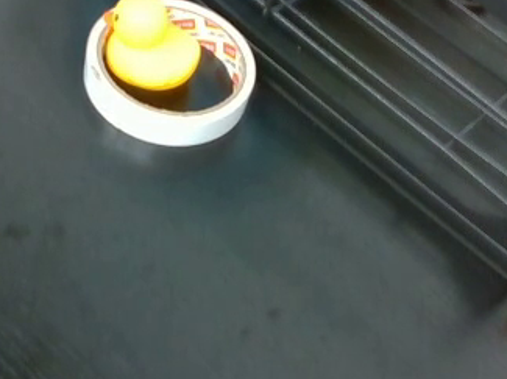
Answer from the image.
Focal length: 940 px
Between the rack at pixel column 495, row 56 and the yellow duck at pixel column 152, row 55, how far is it? [mm] Digits only.
215
How wide should I open the fingers to get around the yellow duck at pixel column 152, row 55? [mm] Digits only.
54
For this photo, is the rack at pixel column 495, row 56 or the tape roll at pixel column 145, row 122 closer to the camera?
tape roll
